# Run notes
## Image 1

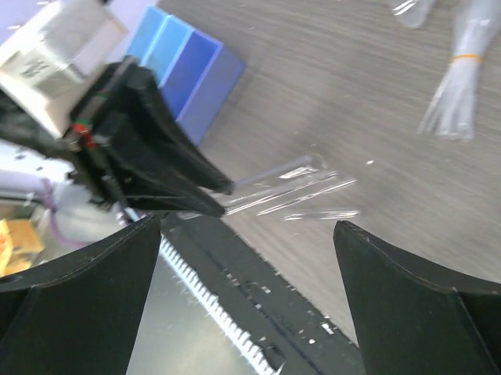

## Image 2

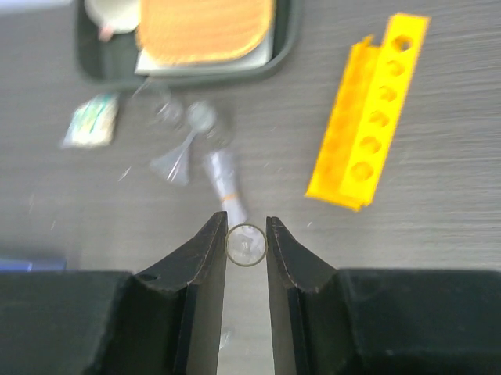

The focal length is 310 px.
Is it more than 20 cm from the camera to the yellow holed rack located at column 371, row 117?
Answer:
Yes.
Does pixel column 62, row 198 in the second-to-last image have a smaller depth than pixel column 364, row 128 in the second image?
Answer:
No.
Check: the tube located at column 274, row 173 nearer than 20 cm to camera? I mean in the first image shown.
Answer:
No.
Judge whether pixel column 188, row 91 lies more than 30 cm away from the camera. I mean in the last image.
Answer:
Yes.
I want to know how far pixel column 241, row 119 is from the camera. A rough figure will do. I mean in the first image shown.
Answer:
About 50 cm.
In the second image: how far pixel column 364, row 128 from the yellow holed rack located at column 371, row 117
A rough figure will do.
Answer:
About 2 cm.
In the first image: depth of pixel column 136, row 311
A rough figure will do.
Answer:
About 12 cm.
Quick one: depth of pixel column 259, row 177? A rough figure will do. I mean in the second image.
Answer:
About 46 cm.
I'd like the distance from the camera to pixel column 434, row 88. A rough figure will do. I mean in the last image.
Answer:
About 43 cm.
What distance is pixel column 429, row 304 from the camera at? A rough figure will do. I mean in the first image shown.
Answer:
About 7 cm.
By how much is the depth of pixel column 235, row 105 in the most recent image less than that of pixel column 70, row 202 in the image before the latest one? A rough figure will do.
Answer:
26 cm.
